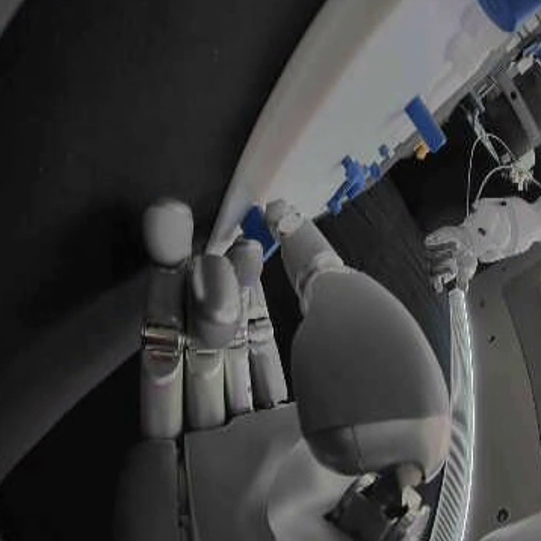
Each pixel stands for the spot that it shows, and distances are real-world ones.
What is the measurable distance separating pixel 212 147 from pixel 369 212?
165.5 centimetres

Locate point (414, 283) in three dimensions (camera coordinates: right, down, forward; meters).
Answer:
(1.281, 0.076, 1.538)

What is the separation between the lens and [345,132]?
98 mm

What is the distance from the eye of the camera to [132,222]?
0.240ft

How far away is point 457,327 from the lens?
1.784 meters

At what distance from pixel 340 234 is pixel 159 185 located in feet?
3.798

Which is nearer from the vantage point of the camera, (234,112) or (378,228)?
(234,112)

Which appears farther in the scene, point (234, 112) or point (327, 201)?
point (327, 201)

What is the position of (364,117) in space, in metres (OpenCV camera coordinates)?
(0.051, -0.070, 0.095)

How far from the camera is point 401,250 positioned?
1.600 metres

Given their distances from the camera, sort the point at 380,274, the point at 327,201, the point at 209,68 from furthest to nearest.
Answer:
the point at 380,274 → the point at 327,201 → the point at 209,68

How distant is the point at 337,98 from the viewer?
64mm

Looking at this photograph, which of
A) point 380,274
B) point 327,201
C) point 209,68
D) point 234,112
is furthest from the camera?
point 380,274

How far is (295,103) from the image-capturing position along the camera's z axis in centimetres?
6.6

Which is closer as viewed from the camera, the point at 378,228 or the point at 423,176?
the point at 378,228

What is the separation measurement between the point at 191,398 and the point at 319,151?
115mm

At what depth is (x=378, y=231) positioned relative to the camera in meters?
1.446

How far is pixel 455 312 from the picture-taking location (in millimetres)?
1960

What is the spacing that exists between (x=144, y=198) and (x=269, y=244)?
0.072 meters

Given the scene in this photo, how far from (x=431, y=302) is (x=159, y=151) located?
230.7 cm

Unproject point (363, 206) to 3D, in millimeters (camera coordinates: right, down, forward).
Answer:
(712, -408, 1456)

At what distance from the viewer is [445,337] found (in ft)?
5.227
